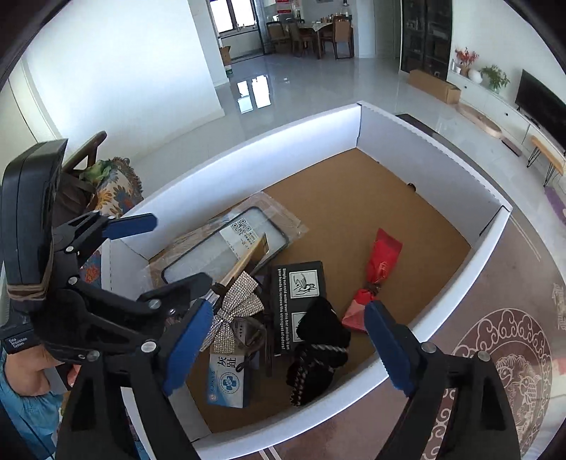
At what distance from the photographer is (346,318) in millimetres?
226

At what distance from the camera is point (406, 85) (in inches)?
76.07

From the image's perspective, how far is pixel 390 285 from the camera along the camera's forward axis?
251mm

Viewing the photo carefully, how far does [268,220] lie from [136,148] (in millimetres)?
1942

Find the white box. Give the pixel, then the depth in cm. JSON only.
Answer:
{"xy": [425, 141], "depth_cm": 24.7}

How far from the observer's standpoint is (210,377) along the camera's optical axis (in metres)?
0.197

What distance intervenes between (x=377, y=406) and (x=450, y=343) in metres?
0.121

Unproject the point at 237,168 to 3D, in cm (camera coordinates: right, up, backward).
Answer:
(-7.3, 11.1, -30.6)

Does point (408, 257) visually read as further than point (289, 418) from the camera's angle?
Yes

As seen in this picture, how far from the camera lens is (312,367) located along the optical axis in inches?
5.93

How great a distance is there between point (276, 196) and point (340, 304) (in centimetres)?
20.0

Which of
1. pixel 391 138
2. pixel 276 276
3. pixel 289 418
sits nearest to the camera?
pixel 289 418

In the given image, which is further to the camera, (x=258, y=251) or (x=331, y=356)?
(x=258, y=251)

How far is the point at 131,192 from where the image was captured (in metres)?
0.792

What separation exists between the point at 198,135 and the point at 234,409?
198.4 centimetres

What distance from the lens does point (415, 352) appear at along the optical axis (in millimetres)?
65

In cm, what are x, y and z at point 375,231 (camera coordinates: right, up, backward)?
(12.9, 1.7, -29.4)

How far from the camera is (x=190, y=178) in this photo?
0.273 meters
